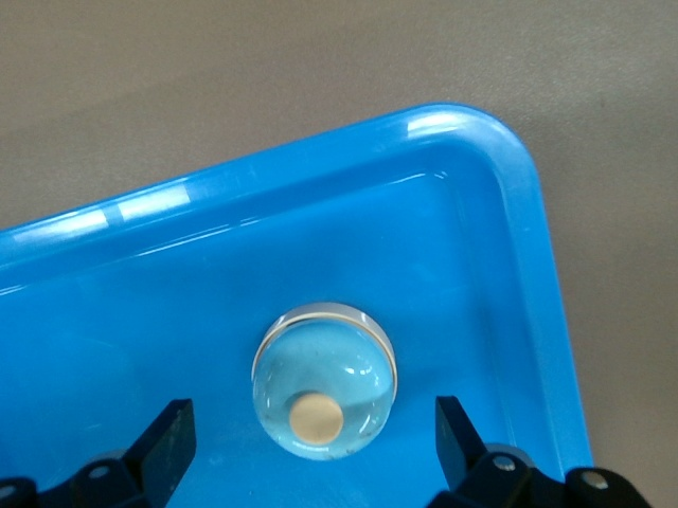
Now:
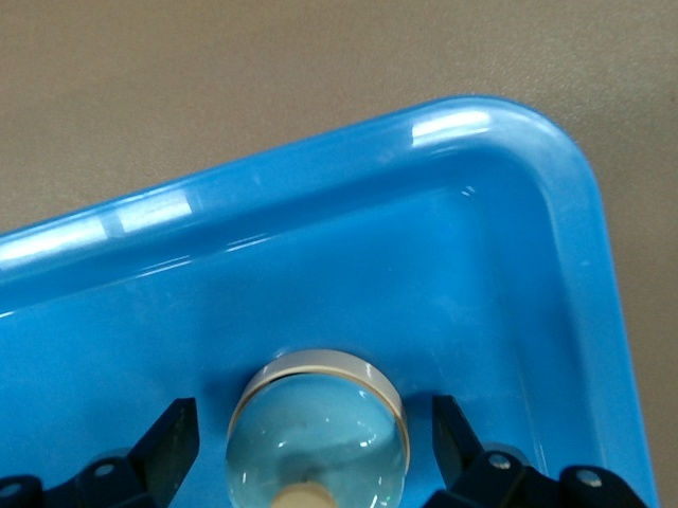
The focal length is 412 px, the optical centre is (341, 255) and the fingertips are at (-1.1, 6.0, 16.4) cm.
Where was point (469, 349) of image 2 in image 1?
[445, 308]
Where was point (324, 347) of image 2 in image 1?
[327, 300]
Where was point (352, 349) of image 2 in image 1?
[349, 302]
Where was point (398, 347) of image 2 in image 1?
[387, 301]
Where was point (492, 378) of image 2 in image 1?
[463, 334]
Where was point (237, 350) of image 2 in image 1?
[258, 304]
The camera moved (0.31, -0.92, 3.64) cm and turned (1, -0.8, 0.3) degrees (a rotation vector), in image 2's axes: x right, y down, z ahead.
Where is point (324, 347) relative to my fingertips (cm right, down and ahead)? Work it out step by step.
Same point in image 1: (327, 300)
Lens distortion: small
With the camera's turn undone = (327, 300) rotated by (-1, 0.8, -0.3) degrees = (333, 307)
Disparity in y = 307 - 347 = -40 px
Pixels from centre = 307 - 255 = 52 px
Depth = (focal length * move down - pixels from centre * move ahead) / disparity = (412 * (-0.92) - 52 * 3.64) / (-40) = (-379.04 - 189.28) / (-40) = -568.32 / (-40) = 14.2 cm
Right of the camera = (x - centre x) * depth / focal length = (324 - 341) * 14.2 / 412 = -0.6 cm
Down from the camera = (y - centre y) * depth / focal length = (347 - 255) * 14.2 / 412 = 3.2 cm
Offset = (right, down, depth) - fingertips = (-0.6, 3.2, 14.2) - (-1.1, 6.0, 16.4) = (0.5, -2.8, -2.2) cm
If I closed now, would that point be between the fingertips? no
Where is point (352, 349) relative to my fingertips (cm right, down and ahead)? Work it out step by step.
Same point in image 1: (349, 302)
Lens distortion: small
With the camera's turn undone = (349, 302) rotated by (-1, 0.8, -0.3) degrees = (355, 309)
Disparity in y = 309 - 349 = -40 px
Pixels from centre = 309 - 255 = 54 px
Depth = (focal length * move down - pixels from centre * move ahead) / disparity = (412 * (-0.92) - 54 * 3.64) / (-40) = (-379.04 - 196.56) / (-40) = -575.6 / (-40) = 14.4 cm
Right of the camera = (x - centre x) * depth / focal length = (352 - 341) * 14.4 / 412 = 0.4 cm
Down from the camera = (y - centre y) * depth / focal length = (349 - 255) * 14.4 / 412 = 3.3 cm
Offset = (right, down, depth) - fingertips = (0.4, 3.3, 14.4) - (-1.1, 6.0, 16.4) = (1.5, -2.7, -2.0) cm
If I closed now, would that point be between the fingertips? no
